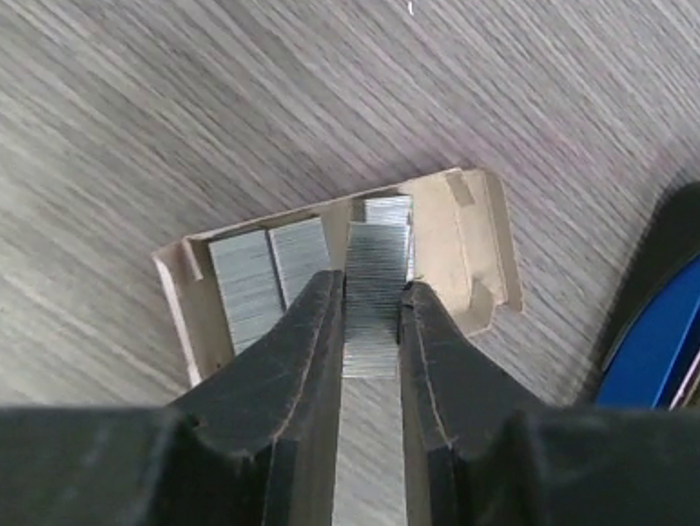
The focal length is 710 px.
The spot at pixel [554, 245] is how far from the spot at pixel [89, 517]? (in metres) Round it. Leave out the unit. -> 0.17
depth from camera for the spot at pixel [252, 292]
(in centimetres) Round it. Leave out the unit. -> 16
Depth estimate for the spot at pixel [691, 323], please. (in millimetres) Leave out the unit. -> 179
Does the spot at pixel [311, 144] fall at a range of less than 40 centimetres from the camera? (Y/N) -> Y.
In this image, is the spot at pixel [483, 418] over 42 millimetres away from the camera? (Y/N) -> Y.
